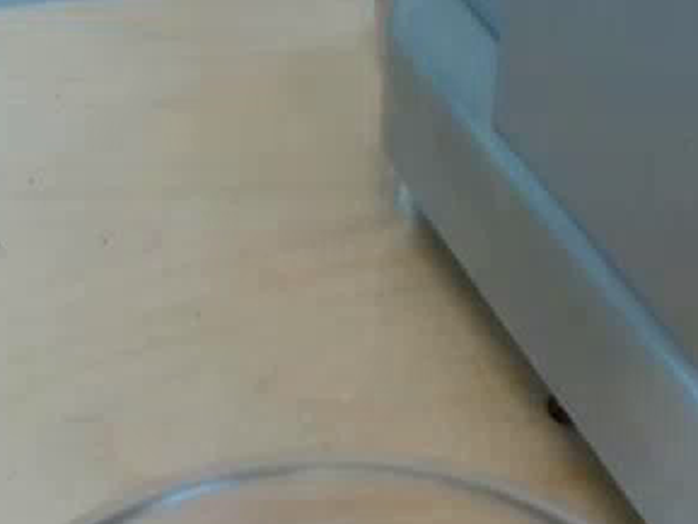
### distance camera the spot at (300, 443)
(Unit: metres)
0.280

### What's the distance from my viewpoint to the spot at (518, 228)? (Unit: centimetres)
26.9

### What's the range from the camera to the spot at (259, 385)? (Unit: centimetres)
29.5

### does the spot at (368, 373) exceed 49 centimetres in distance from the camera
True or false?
False.

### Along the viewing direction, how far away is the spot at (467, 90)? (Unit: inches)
11.5

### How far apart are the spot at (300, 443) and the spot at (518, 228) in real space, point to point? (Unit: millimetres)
58

